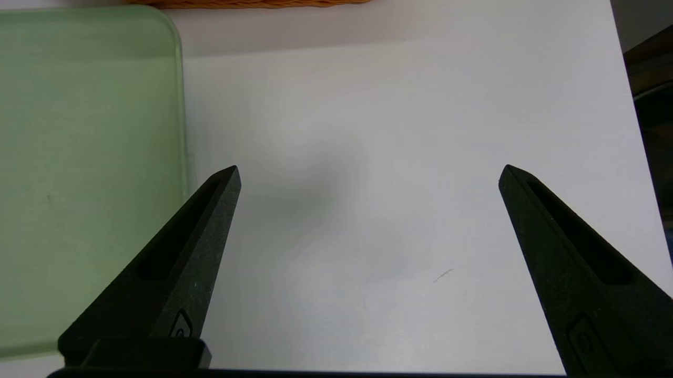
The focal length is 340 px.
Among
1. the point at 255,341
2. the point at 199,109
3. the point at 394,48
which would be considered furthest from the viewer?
the point at 394,48

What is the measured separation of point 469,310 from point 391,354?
0.07 metres

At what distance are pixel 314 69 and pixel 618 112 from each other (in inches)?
11.24

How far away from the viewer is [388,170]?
29.0 centimetres

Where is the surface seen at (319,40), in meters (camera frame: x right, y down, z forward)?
(-0.017, -0.135, 0.304)

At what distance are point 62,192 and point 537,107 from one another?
0.41m

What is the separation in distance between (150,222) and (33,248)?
87 millimetres

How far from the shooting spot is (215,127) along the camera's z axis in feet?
0.94

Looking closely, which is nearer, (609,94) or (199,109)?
(199,109)

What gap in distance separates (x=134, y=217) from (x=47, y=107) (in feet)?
0.39

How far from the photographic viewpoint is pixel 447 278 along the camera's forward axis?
0.917 ft

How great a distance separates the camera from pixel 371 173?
289 mm

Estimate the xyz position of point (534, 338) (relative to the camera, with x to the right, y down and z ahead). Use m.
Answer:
(0.160, 0.121, 0.277)

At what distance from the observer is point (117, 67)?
0.933ft

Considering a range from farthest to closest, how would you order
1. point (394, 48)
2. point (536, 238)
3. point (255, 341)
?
1. point (394, 48)
2. point (255, 341)
3. point (536, 238)

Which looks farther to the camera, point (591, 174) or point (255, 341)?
point (591, 174)

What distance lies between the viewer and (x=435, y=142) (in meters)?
0.30

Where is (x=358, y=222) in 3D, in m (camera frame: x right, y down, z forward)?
(0.016, 0.026, 0.281)

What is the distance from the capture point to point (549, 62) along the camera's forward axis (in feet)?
1.04

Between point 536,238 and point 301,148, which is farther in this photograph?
point 301,148

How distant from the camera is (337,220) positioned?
28.1cm

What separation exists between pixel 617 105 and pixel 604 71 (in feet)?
0.12

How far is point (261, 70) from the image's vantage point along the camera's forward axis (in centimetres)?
29.6
